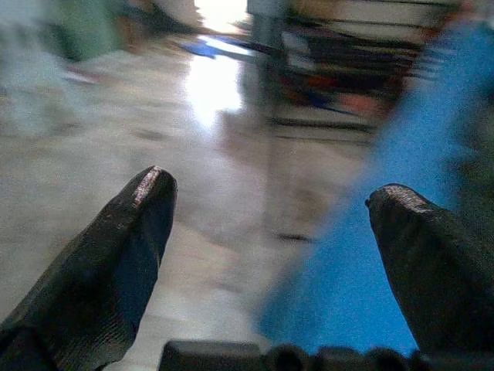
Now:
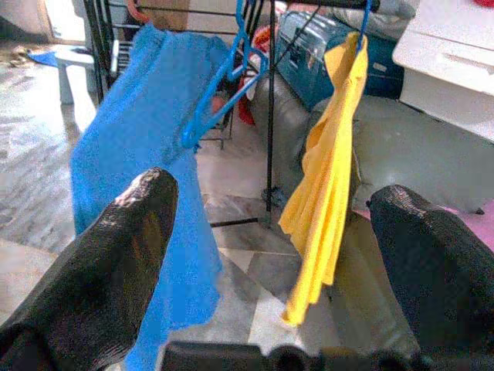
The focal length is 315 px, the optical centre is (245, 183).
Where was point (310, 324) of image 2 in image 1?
out of view
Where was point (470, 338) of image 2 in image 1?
on the gripper
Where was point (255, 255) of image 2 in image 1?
hidden
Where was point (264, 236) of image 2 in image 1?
hidden
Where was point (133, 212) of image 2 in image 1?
on the gripper
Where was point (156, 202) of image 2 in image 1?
on the gripper
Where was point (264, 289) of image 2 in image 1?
hidden
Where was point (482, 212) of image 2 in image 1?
out of view
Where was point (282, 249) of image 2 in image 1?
hidden
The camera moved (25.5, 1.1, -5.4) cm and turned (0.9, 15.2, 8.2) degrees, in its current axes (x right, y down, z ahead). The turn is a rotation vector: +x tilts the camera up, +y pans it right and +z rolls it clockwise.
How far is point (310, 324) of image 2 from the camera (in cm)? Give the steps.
In image 1: out of view, so can't triangulate
Estimated depth: about 90.7 cm
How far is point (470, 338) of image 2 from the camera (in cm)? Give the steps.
In image 1: it moves with the camera, so can't triangulate
Estimated depth: about 6.2 cm
